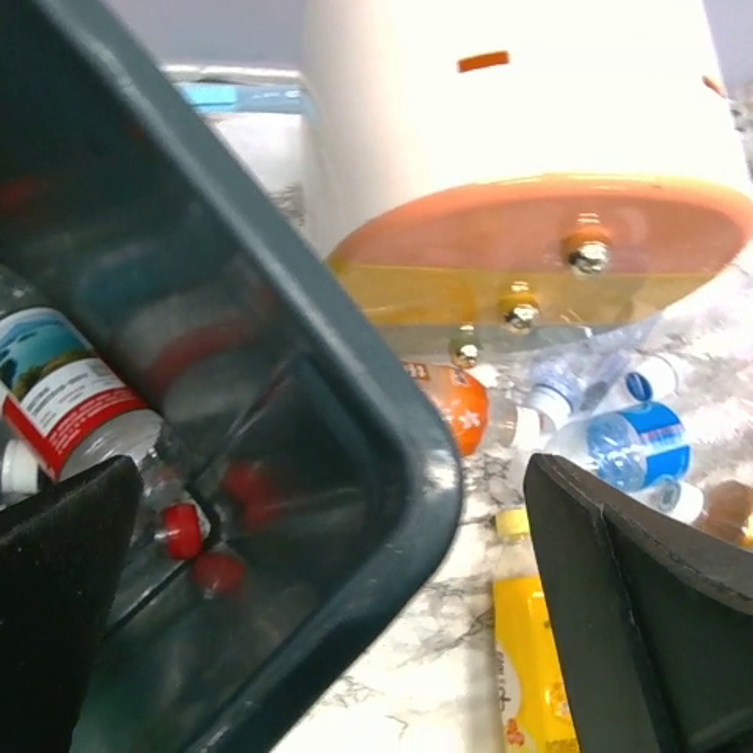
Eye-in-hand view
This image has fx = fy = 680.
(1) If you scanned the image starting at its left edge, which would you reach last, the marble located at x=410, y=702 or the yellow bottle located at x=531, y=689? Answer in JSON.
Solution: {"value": "the yellow bottle"}
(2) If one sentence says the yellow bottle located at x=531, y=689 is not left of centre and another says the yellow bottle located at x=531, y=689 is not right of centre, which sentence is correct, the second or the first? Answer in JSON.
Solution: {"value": "the first"}
